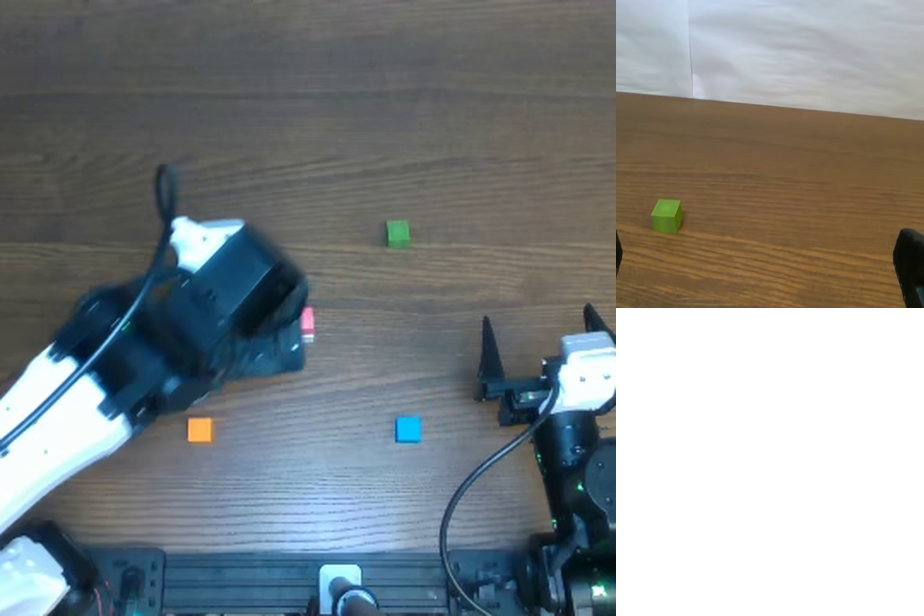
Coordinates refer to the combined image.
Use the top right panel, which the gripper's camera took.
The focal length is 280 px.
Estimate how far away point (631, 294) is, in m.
0.253
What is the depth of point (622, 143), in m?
0.474
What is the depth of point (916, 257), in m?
0.084
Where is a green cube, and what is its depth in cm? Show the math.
Location: (667, 216)
Opposite edges: (667, 199), (667, 232)
Size in pixels = 232 - 199 = 33 px
True size ~ 3.7 cm
Distance = focal length * true size / size in pixels = 280 * 3.7 / 33 = 31.4 cm
